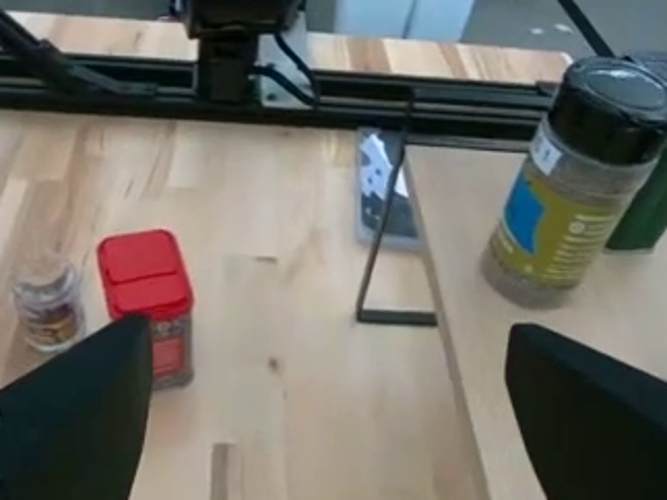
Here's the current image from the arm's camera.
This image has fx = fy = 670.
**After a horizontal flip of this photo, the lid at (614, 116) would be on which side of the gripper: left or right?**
Left.

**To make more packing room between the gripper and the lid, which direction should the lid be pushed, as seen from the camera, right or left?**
Right.

